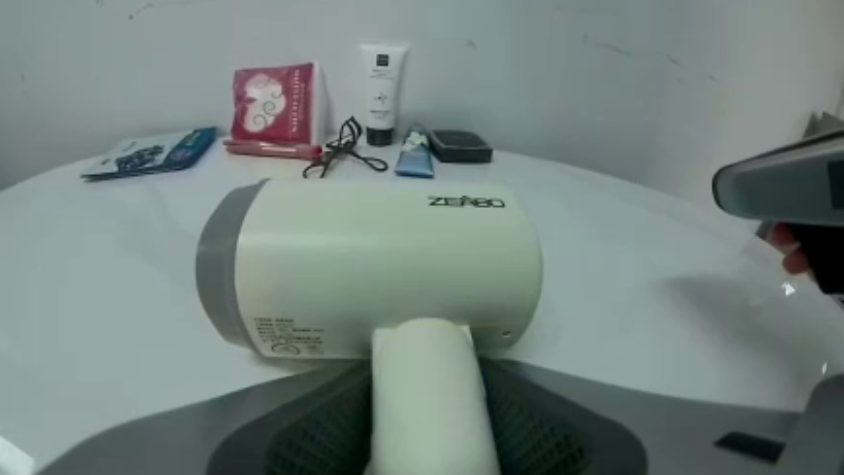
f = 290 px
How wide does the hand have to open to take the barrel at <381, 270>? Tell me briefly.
The true width of the barrel at <381, 270> is 5.4 cm.
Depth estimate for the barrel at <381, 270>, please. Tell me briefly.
The distance between the lens and the barrel at <381, 270> is 9.4 cm.
